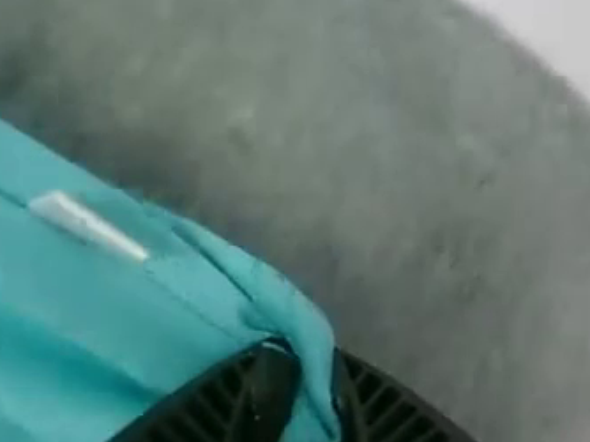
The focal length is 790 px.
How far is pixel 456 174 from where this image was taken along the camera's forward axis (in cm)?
24.8

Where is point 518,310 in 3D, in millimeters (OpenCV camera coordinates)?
(70, 28, 245)

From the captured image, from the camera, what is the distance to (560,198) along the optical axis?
262mm

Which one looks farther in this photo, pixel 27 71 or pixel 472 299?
pixel 472 299

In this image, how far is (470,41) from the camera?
0.855 feet

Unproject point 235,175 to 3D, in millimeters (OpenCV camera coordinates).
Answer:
(-16, -12, 219)

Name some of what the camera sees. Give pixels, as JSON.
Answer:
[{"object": "small white tag", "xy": [89, 223]}]

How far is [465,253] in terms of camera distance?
24.2 centimetres

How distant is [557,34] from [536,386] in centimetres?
12.1

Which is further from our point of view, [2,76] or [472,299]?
[472,299]

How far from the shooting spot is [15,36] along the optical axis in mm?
204

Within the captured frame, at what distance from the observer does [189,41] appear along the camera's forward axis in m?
0.222

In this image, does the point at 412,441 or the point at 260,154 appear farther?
the point at 260,154

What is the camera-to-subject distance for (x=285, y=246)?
0.220m

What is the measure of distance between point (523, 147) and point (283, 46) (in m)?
0.088

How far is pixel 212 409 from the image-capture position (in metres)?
0.112

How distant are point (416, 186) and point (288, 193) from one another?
0.138 ft

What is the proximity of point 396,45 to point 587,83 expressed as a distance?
0.078 meters
